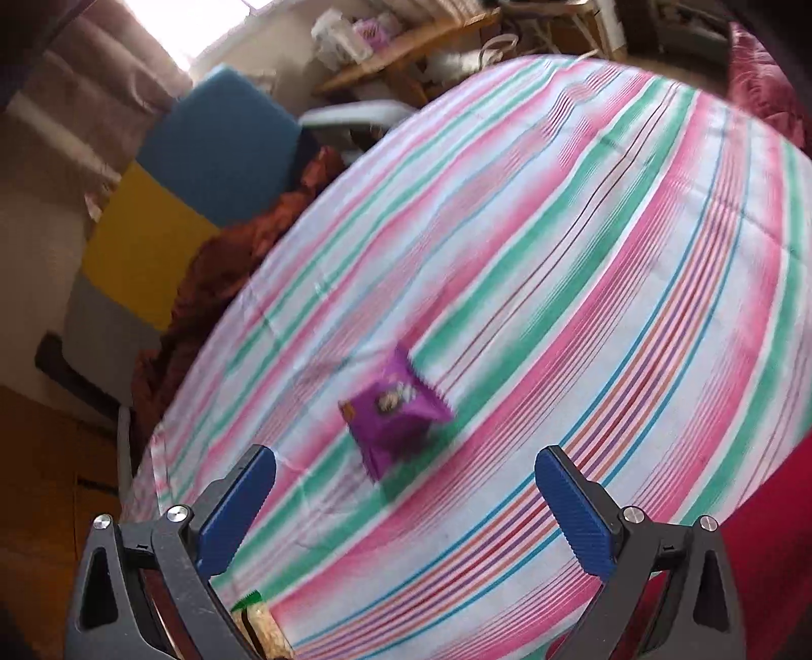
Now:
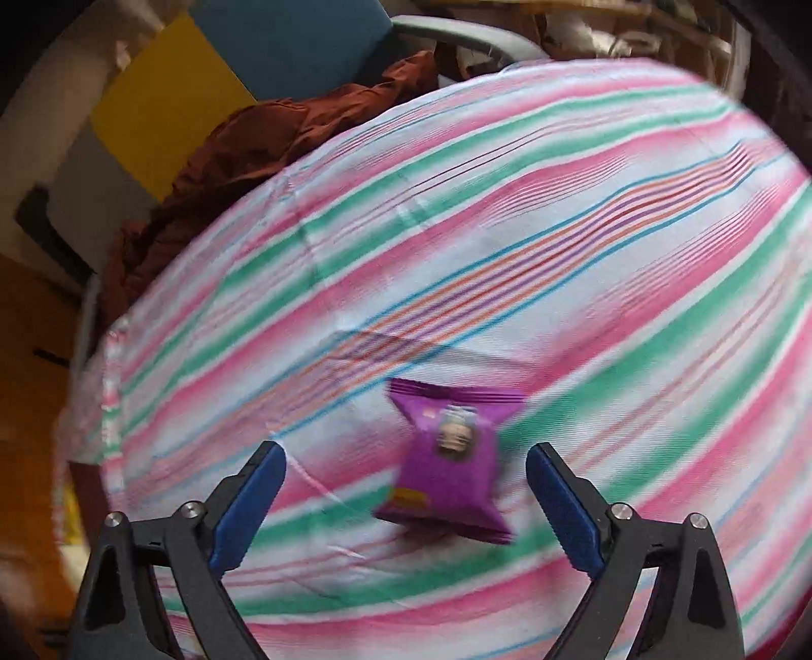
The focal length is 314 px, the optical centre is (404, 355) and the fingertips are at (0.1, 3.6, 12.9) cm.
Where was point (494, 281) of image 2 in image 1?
[370, 306]
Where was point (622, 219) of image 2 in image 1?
[443, 226]
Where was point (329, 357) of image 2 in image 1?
[294, 389]
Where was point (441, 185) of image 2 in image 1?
[335, 261]
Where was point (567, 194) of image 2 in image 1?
[408, 228]
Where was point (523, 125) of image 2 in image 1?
[379, 193]
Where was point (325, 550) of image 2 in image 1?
[308, 512]
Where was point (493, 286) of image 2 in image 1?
[370, 309]
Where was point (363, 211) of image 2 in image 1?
[297, 295]
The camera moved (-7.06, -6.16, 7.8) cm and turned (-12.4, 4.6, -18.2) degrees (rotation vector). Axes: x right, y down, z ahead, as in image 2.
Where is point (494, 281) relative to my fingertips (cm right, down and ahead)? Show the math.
Match in image 1: (370, 306)
Lens distortion: small
With the camera's turn undone = (370, 306) rotated by (12.4, -4.6, 18.2) degrees = (371, 220)
Shift in x = 371 - 494 = -123 px
Pixels from centre = 371 - 404 = -33 px
Depth = (focal length * move right - pixels from centre * move ahead) / shift = (314 * (-7.06) - (-33) * 7.8) / (-123) = (-2216.84 - (-257.4)) / (-123) = -1959.44 / (-123) = 15.9 cm
Right of the camera: about 4.8 cm
Down from the camera: about -4.0 cm
Offset = (right, down, depth) - fingertips = (4.8, -4.0, 15.9) - (0.1, 3.6, 12.9) = (4.7, -7.6, 3.0) cm
Between the fingers? no
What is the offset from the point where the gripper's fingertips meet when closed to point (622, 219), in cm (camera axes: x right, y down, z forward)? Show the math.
Match in image 1: (443, 226)
Lens distortion: too large to triangulate
Depth by eye: about 13.5 cm
Right of the camera: about 12.6 cm
Down from the camera: about -7.8 cm
Offset = (right, down, depth) - fingertips = (12.6, -7.8, 13.5) - (0.1, 3.6, 12.9) = (12.5, -11.4, 0.6) cm
Between the fingers? no
